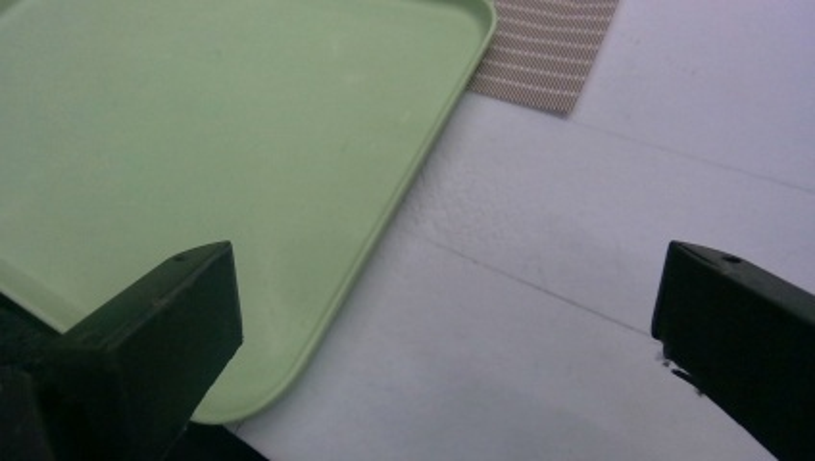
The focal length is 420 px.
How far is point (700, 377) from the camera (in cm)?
8.0
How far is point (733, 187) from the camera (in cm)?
18.8
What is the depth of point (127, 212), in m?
0.222
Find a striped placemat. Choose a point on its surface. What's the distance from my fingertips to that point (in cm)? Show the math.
Where the fingertips would meet: at (439, 254), depth: about 11.2 cm
Striped placemat: at (550, 33), depth: about 24.6 cm
Forward = object depth - fingertip depth = 24.6 - 11.2 = 13.4 cm
Right of the fingertips: about 7.6 cm
Down from the fingertips: about -12.3 cm
Straight-line distance = sqrt(forward^2 + right^2 + down^2) = sqrt(13.4^2 + 7.6^2 + (-12.3)^2) = 19.7 cm
